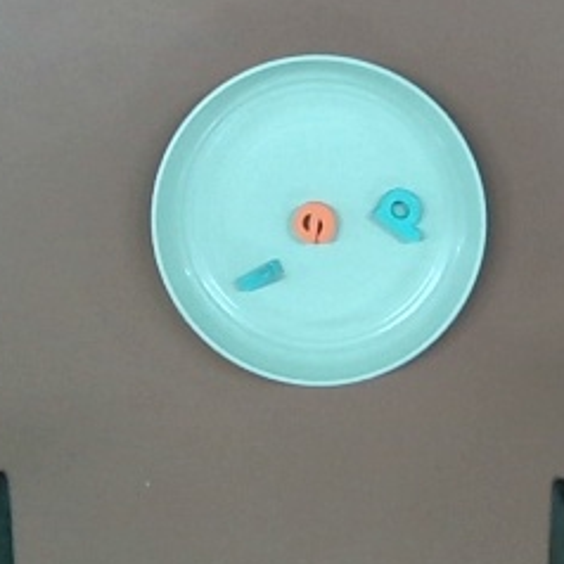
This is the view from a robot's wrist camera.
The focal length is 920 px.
The span of the green plate at pixel (313, 126) from edge to edge is 0.20 m.
